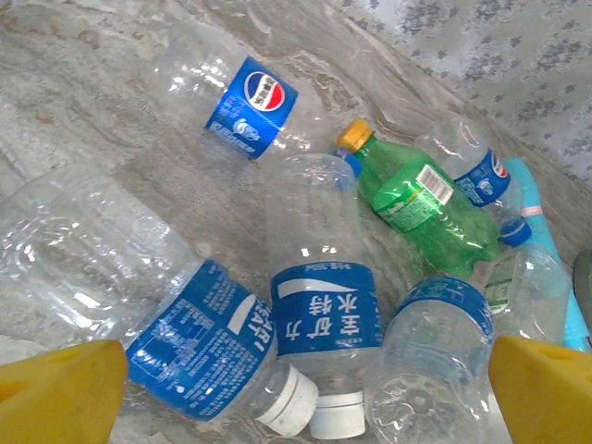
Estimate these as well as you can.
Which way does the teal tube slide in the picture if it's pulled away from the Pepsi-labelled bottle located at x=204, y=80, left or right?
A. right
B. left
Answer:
A.
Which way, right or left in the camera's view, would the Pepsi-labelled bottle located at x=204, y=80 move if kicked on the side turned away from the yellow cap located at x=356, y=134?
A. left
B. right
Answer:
B.
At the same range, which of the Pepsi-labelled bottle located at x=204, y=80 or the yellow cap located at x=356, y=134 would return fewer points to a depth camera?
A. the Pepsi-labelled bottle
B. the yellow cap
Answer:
B.
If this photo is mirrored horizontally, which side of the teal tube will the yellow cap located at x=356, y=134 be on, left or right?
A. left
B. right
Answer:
B.
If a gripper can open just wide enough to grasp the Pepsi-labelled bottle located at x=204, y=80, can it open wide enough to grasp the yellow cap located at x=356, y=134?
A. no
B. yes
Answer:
B.
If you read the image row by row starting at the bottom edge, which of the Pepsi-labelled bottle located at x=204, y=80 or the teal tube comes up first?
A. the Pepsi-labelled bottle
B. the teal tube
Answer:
B.
